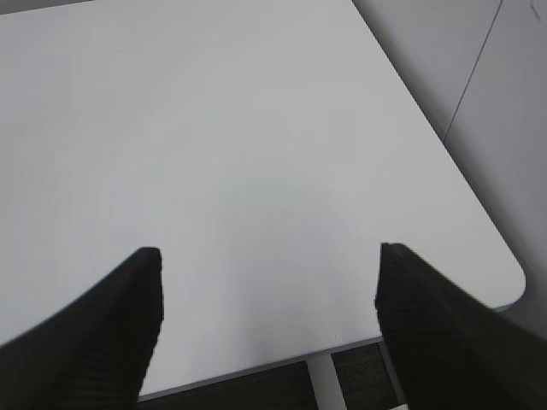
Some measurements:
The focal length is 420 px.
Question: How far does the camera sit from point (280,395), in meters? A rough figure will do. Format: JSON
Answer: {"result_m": 0.99}

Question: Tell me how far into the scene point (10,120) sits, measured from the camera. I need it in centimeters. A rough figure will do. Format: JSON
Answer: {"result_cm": 48}

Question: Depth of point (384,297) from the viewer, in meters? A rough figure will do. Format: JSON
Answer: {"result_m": 0.11}

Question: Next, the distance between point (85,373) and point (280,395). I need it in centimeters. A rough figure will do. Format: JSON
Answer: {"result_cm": 102}

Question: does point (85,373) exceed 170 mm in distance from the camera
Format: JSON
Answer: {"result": false}

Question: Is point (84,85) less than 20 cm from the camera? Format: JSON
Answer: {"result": false}

